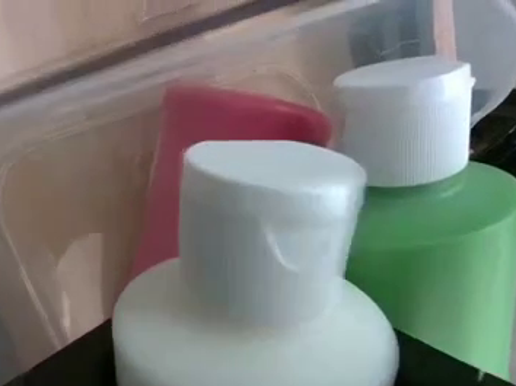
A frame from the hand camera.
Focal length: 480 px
With 50 millimeters more along my pointing direction, would I still be short of the pink-red bottle at column 235, row 124? Return JSON.

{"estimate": false}

Gripper-frame vertical error to the green bottle at column 439, row 232? I need it in millimeters. Return JSON. Count down as positive.

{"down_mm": -27}

Which direction along the image's vertical axis must the gripper shift to point at the pink-red bottle at column 235, row 124? Return JSON.

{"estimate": "up"}

Quick one: is the green bottle at column 439, row 232 leftward of the tool tip? Return JSON.

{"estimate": false}

In which direction and by how much should the end effector translate sideways to align with the pink-red bottle at column 235, row 124? I need it in millimeters. Return JSON. Use signs: + is right.

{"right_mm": -3}

whats the distance to the white bottle at column 248, row 363 from the gripper fingers
I need it in millimeters. Return JSON.

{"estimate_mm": 39}

